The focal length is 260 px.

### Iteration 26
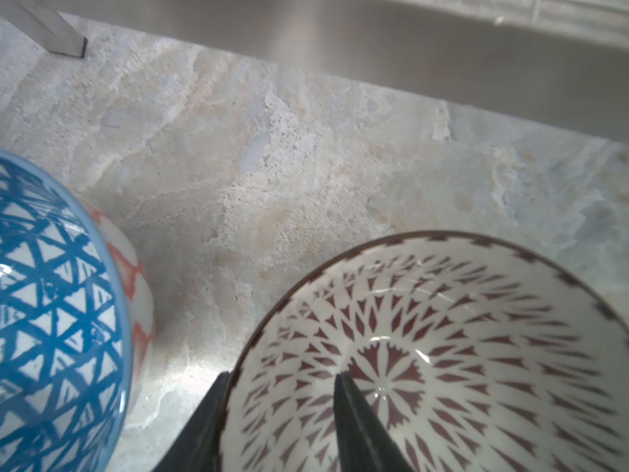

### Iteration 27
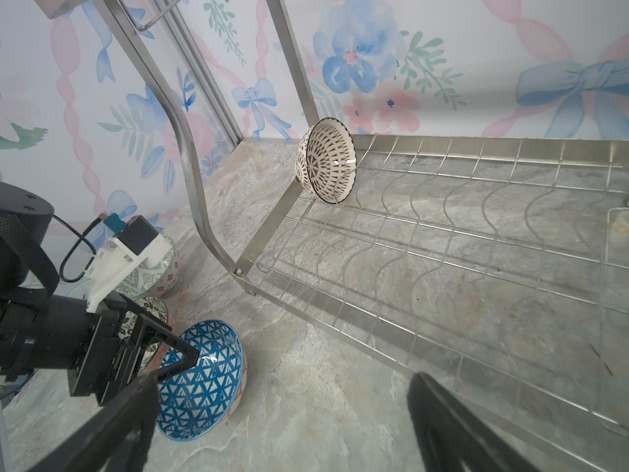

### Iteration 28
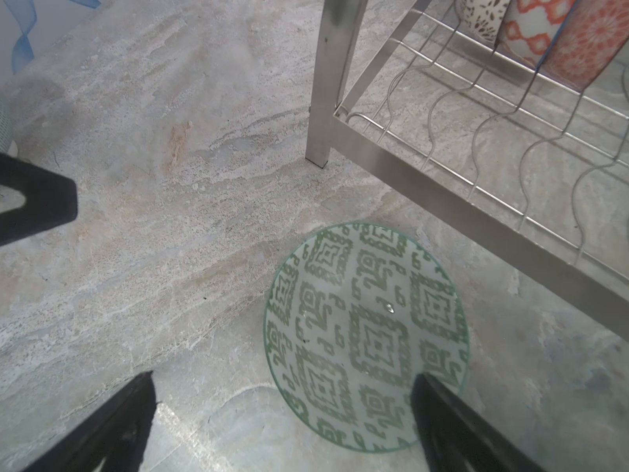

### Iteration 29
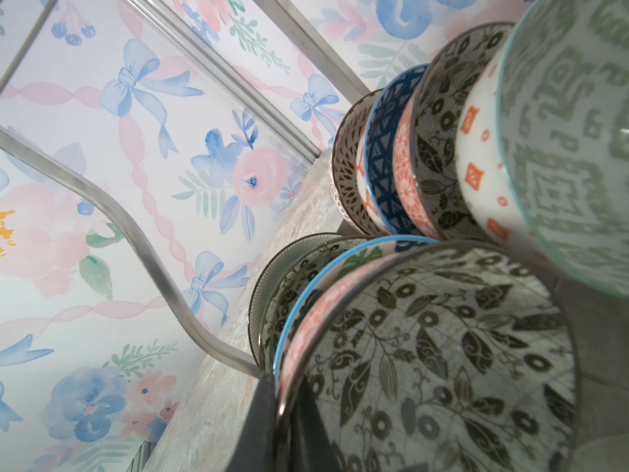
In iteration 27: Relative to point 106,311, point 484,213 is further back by 161 mm.
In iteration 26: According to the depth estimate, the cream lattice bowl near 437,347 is 113 mm from the camera.
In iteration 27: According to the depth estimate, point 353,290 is 355 mm from the camera.
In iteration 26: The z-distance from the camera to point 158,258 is 124 mm.
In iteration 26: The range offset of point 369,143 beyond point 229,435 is 67 mm.
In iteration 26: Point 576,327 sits 80 mm from the camera.
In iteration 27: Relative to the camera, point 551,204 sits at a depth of 352 mm.
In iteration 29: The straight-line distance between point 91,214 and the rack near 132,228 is 403 mm.
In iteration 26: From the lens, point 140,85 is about 125 mm away.
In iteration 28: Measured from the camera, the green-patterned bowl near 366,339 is 210 mm away.
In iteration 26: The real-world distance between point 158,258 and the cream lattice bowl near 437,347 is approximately 132 mm.
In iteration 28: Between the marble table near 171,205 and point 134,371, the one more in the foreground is point 134,371.
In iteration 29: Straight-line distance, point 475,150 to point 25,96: 648 mm.
